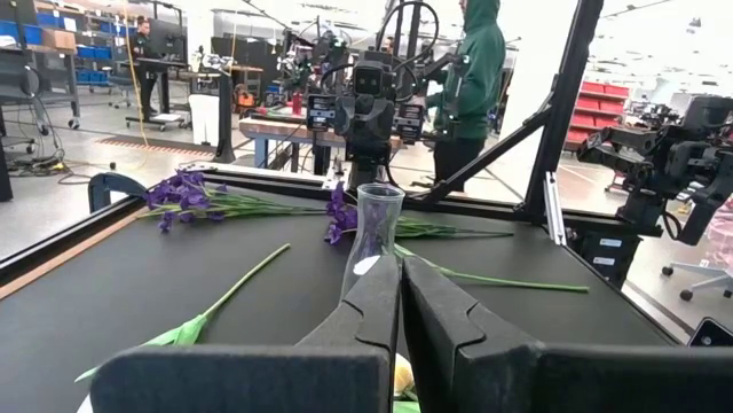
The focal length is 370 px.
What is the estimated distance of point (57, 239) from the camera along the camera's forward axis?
0.470 metres

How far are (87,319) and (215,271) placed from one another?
13.8 centimetres

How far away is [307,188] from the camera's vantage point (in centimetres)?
77.2

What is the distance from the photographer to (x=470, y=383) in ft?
0.177

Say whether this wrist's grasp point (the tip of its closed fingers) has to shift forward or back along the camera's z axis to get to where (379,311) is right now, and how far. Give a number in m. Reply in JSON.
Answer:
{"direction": "back", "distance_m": 0.039}

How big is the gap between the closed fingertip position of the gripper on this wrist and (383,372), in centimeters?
7.3

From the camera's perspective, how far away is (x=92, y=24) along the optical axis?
4405 millimetres

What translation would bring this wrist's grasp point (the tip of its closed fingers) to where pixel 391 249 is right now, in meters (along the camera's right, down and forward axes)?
(0.012, 0.021, 0.267)

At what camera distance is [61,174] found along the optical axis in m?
3.272

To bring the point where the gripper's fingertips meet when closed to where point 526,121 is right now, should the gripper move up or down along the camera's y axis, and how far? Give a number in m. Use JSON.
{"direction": "up", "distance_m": 0.197}

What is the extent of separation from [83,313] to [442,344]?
0.427 metres

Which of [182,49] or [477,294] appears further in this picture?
[182,49]

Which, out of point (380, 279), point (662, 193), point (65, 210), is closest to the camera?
point (380, 279)

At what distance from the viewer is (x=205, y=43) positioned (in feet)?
15.081

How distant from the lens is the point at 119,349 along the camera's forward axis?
325mm

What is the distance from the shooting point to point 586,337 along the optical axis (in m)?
0.418

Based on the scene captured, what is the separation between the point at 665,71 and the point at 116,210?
5281 millimetres

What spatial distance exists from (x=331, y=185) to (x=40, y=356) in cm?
55.4

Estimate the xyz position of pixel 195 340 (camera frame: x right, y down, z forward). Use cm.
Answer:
(-16.2, 12.1, 34.3)

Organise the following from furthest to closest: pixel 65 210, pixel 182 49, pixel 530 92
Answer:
pixel 182 49
pixel 530 92
pixel 65 210

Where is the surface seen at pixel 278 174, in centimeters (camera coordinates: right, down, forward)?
(-20.8, -8.0, 85.7)

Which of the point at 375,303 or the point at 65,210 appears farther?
the point at 65,210

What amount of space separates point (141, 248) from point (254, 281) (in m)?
0.176

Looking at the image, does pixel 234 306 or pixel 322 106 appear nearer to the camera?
pixel 234 306

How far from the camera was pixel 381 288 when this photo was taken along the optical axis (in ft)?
0.266

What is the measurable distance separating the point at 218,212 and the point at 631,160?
83.5 centimetres

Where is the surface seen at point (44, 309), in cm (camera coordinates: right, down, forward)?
(-32.1, 9.8, 36.3)
